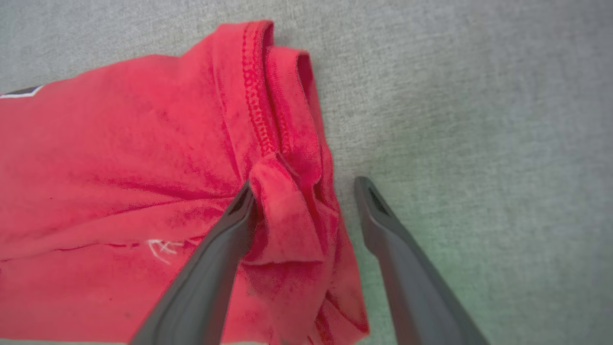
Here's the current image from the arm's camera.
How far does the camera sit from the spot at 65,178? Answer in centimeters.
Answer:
11.4 centimeters
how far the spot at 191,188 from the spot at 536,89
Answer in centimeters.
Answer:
14.3 centimeters
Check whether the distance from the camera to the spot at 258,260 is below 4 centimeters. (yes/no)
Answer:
no
